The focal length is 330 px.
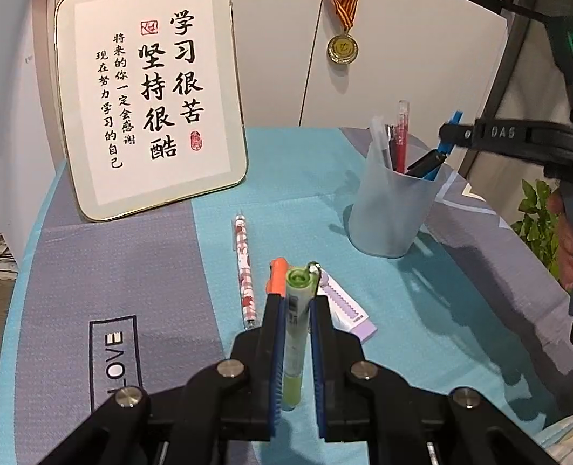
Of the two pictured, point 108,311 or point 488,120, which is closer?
point 488,120

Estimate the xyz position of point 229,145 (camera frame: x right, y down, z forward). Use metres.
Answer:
(-0.063, -0.095, 0.350)

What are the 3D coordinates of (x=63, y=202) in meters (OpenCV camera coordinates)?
(-0.247, -0.030, 0.304)

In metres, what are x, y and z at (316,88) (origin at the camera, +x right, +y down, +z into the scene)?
(0.062, -0.308, 0.659)

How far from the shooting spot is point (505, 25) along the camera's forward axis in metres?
0.601

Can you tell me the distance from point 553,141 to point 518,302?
0.764 ft

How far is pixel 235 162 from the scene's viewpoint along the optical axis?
0.360 meters

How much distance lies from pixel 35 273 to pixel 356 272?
299mm

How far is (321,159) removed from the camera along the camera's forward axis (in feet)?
1.465

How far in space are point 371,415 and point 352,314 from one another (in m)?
0.180

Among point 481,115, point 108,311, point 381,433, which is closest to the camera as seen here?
point 381,433

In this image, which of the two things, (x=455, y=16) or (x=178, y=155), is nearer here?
(x=178, y=155)

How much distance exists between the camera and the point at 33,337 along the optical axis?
0.628ft

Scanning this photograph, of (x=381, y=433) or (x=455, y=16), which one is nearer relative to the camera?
(x=381, y=433)

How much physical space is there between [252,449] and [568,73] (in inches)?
11.75

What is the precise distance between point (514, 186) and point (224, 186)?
2.851 ft

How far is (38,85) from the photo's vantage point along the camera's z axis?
1.431 feet

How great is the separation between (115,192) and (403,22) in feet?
2.148

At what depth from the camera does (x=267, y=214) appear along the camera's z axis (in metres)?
0.343

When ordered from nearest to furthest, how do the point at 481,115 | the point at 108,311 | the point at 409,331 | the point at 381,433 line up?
the point at 381,433 → the point at 108,311 → the point at 409,331 → the point at 481,115

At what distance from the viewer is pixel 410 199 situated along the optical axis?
10.68 inches

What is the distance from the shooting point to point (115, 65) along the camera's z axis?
260mm

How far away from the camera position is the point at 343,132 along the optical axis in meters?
0.523
